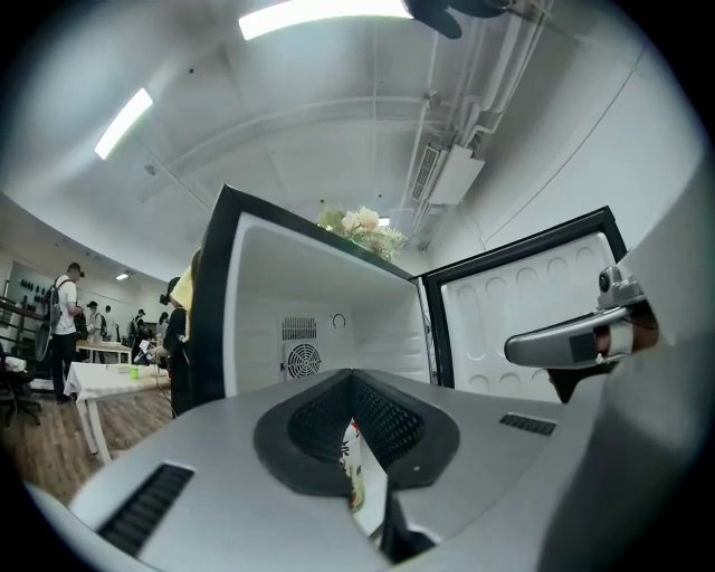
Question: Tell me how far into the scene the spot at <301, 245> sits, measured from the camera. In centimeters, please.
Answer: 16.3 cm

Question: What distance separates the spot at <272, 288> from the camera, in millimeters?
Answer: 267 mm

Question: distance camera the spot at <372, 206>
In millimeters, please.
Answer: 3189 mm

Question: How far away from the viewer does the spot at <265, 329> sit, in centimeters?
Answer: 29.6 cm

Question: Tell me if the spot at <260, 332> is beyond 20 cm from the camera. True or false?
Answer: True

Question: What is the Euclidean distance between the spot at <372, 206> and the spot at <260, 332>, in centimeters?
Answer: 339.4 cm

